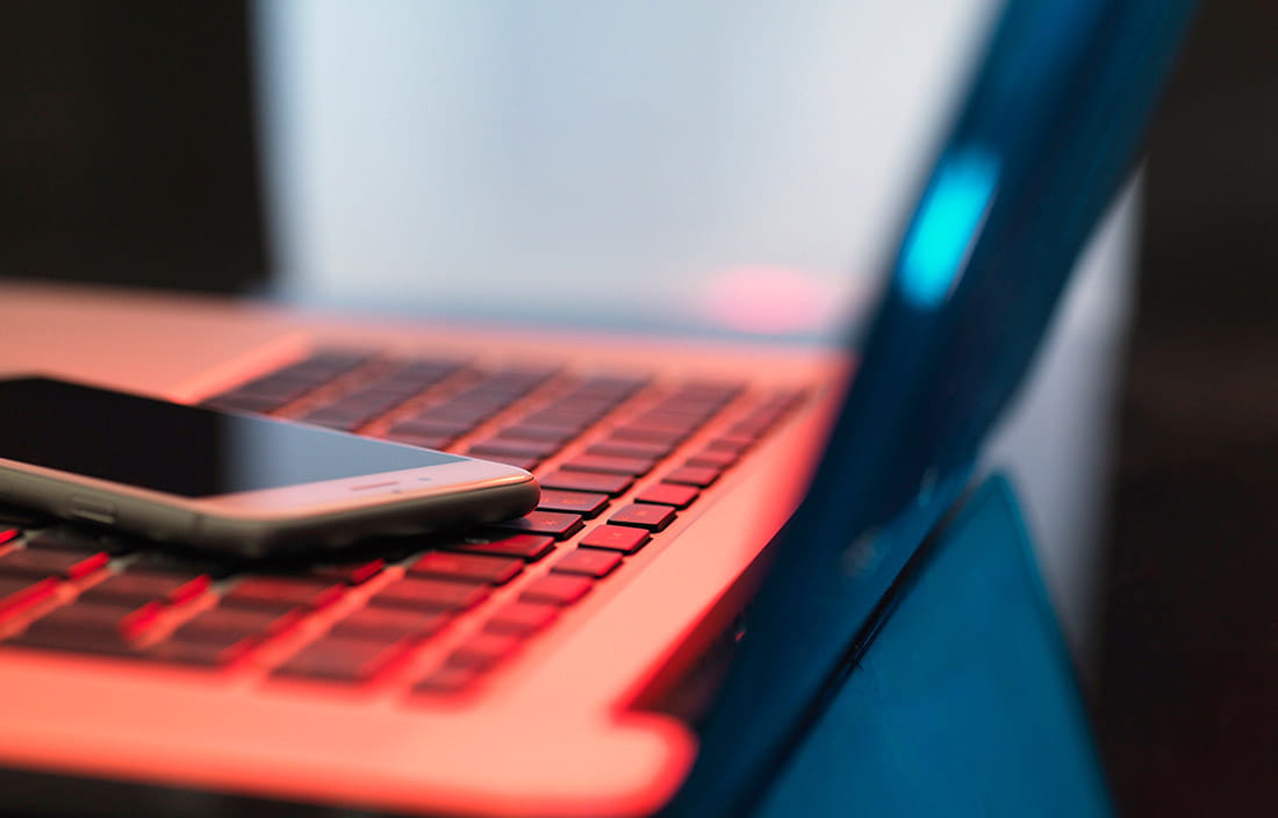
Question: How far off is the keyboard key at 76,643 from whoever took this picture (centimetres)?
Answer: 25.1 centimetres

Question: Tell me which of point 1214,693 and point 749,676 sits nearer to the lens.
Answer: Point 749,676

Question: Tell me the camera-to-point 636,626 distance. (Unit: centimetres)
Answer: 26.6 centimetres

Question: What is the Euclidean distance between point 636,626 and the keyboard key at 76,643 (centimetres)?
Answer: 7.5 centimetres

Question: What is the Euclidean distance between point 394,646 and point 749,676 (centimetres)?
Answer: 5.3 centimetres

